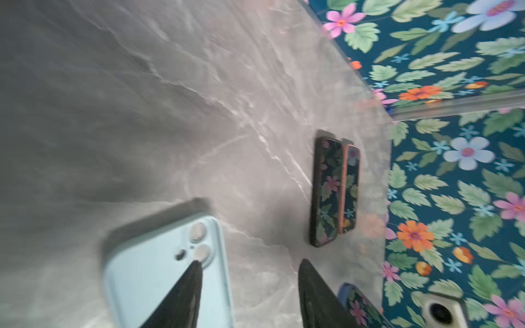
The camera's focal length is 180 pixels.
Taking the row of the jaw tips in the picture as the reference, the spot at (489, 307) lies below it.
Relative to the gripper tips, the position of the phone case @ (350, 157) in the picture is higher.
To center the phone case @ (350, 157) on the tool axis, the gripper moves 18.1 centimetres to the right and 4.6 centimetres down.
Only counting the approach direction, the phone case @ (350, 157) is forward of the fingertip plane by 23.5 centimetres.
